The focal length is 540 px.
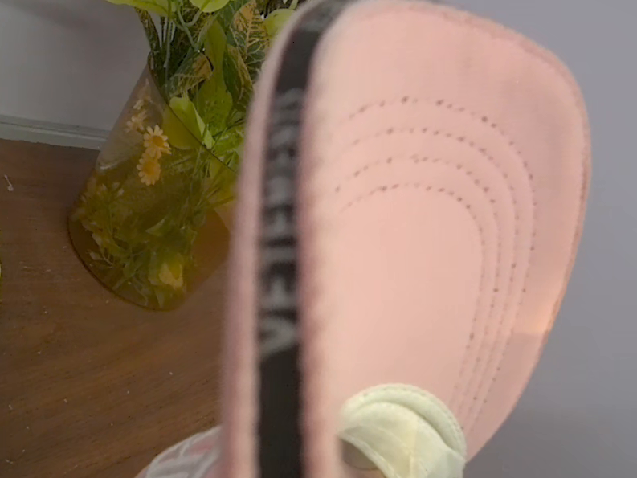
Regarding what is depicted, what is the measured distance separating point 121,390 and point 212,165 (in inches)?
7.32

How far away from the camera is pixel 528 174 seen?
4.67 inches

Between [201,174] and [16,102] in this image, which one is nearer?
[201,174]

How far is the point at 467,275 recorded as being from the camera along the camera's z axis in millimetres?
125

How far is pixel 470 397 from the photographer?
14.3 centimetres

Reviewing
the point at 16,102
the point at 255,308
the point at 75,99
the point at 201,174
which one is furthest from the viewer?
the point at 75,99

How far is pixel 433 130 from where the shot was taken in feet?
0.34

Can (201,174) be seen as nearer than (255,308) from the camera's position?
No

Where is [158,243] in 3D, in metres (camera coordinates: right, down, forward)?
(-0.143, 0.005, 0.468)

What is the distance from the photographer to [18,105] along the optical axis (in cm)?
52.0

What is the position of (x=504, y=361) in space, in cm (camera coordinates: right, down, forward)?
(4.5, 3.0, 14.3)

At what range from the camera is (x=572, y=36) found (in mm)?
595

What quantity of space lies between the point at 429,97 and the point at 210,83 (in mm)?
351

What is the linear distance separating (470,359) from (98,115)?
0.58m

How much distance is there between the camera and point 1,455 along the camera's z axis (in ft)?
0.99

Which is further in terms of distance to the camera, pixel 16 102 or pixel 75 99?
pixel 75 99

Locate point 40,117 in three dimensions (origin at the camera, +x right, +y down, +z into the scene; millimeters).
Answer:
(-295, -119, 550)

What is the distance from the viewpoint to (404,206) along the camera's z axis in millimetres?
107

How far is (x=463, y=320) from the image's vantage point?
0.429ft

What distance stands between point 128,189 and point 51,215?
92 millimetres

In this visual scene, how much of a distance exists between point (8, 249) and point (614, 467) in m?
0.61

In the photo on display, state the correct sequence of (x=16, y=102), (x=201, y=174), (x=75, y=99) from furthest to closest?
(x=75, y=99), (x=16, y=102), (x=201, y=174)

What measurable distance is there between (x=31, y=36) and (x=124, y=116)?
0.419 ft
